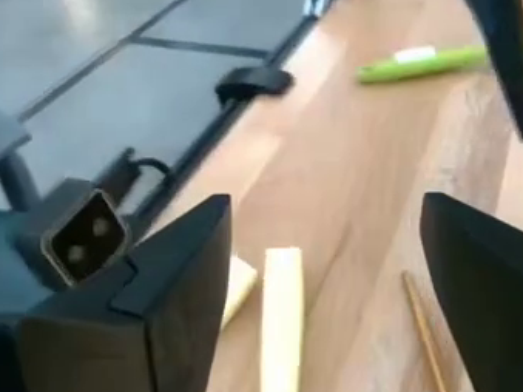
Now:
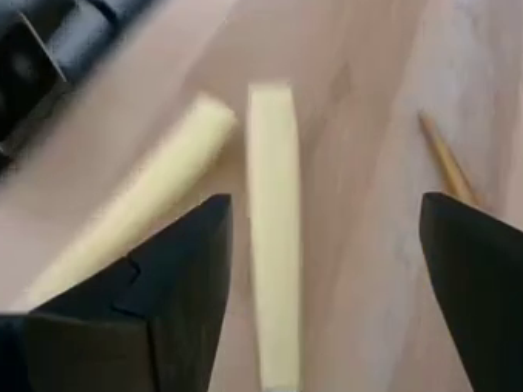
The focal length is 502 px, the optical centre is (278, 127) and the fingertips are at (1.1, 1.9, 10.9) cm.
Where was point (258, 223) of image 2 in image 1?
[265, 368]
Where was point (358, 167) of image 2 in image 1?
[349, 320]
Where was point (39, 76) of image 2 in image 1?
[111, 233]
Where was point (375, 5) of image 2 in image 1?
[377, 168]
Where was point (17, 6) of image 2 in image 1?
[96, 185]
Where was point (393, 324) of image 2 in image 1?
out of view
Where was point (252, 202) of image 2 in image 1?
[262, 347]
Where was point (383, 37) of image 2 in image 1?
[380, 199]
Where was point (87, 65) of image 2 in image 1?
[144, 215]
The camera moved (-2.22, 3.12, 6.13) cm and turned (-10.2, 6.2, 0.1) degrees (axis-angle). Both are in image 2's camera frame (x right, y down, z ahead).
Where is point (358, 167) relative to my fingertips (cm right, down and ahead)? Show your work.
Same point in image 1: (349, 320)
Lens distortion: small
Corrected for the turn = (349, 320) rotated by (10.2, -6.2, -0.1) degrees = (292, 222)
Shift in x = 292 - 358 = -66 px
Pixels from centre = 292 - 278 = 14 px
Depth = (focal length * move right - pixels from centre * move ahead) / shift = (502 * (-2.22) - 14 * 6.13) / (-66) = (-1114.44 - 85.82) / (-66) = -1200.26 / (-66) = 18.2 cm
Right of the camera = (x - centre x) * depth / focal length = (358 - 278) * 18.2 / 502 = 2.9 cm
Down from the camera = (y - centre y) * depth / focal length = (167 - 127) * 18.2 / 502 = 1.5 cm
From the fingertips = (right, down, depth) - fingertips = (2.9, 1.5, 18.2) - (1.1, 1.9, 10.9) = (1.8, -0.4, 7.3) cm
Between the fingers? no
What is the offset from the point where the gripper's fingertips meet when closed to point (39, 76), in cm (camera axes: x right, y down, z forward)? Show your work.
Same point in image 1: (111, 233)
Lens distortion: small
Corrected for the turn = (111, 233) rotated by (10.2, -6.2, -0.1) degrees = (53, 145)
Shift in y = 145 - 76 = 69 px
Pixels from centre = 145 - 127 = 18 px
Depth = (focal length * move down - pixels from centre * move ahead) / shift = (502 * 3.12 - 18 * 6.13) / 69 = (1566.24 - 110.34) / 69 = 1455.9 / 69 = 21.1 cm
Right of the camera = (x - centre x) * depth / focal length = (39 - 278) * 21.1 / 502 = -10.0 cm
Down from the camera = (y - centre y) * depth / focal length = (76 - 127) * 21.1 / 502 = -2.1 cm
From the fingertips = (right, down, depth) - fingertips = (-10.0, -2.1, 21.1) - (1.1, 1.9, 10.9) = (-11.1, -4.0, 10.2) cm
Between the fingers? no
